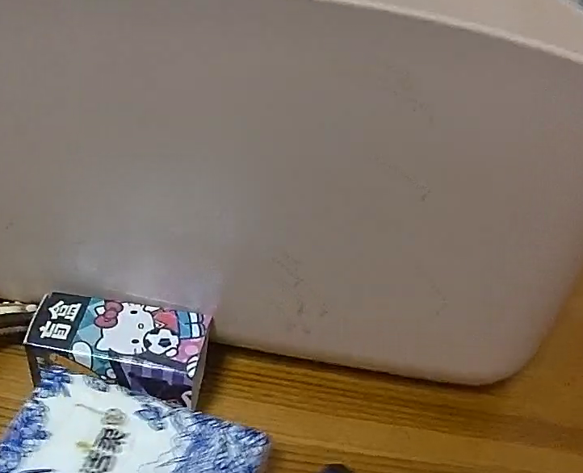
In camera coordinates, the beige tub near x=204, y=155 has a depth of 0.143 m.
Seen from the camera, the small Hello Kitty box near x=121, y=345 lies at a depth of 0.161 m.
Measured in 3D, the distance from the small Hello Kitty box near x=121, y=345 to the spot at x=112, y=313 is 0.013 m.
Depth-wise, of the spot at x=288, y=361 and the spot at x=118, y=3, the nearer is the spot at x=118, y=3.
The spot at x=112, y=313 sits 0.170 m from the camera.
The camera sees the spot at x=153, y=163 at a depth of 0.146 m.
Judging by eye, the spot at x=519, y=55 is 0.122 m from the camera.
